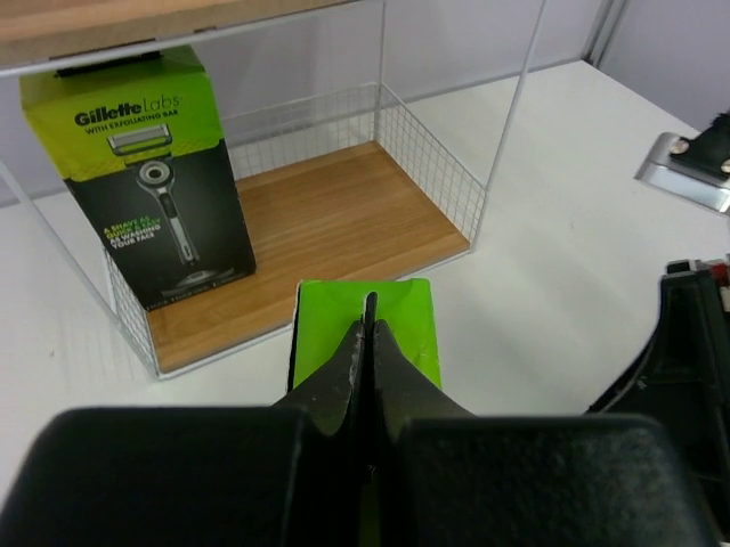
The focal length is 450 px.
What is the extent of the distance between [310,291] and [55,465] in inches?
5.05

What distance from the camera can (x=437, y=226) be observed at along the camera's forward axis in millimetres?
440

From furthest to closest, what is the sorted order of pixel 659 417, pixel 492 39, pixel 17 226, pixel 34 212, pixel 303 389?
pixel 492 39
pixel 17 226
pixel 34 212
pixel 659 417
pixel 303 389

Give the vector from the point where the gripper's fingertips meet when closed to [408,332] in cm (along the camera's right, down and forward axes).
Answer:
(1.4, 0.1, 0.3)

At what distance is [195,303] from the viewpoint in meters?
0.372

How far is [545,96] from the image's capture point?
634mm

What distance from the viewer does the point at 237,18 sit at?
193 mm

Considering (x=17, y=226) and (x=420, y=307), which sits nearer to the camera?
(x=420, y=307)

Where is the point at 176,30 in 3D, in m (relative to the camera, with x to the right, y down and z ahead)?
(-0.082, -0.103, 0.185)

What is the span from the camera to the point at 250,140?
21.47 inches

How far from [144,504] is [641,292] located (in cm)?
46.9

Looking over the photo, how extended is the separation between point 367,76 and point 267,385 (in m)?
0.420

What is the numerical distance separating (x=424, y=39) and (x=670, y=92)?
390mm

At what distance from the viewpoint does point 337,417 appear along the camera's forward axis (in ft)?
0.240

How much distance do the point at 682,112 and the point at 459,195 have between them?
431 mm

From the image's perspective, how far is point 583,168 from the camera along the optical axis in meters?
0.531

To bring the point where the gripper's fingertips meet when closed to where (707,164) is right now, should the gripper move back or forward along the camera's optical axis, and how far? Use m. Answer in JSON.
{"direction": "forward", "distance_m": 0.027}

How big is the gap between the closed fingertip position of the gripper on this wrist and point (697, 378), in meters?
0.130

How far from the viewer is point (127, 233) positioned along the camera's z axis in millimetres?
302

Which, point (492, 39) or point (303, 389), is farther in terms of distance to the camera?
point (492, 39)

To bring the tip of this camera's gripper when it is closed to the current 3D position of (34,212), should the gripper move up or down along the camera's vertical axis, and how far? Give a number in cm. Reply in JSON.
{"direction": "up", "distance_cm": 4.8}

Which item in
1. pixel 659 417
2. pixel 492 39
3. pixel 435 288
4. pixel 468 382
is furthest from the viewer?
pixel 492 39

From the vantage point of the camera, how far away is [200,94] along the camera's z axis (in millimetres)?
263

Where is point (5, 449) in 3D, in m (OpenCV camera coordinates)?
(-0.255, 0.121, 0.307)

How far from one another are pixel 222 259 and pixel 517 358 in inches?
9.99

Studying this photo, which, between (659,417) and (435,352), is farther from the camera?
(659,417)

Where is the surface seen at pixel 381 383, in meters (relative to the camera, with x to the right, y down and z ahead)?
(0.002, 0.022, 0.092)
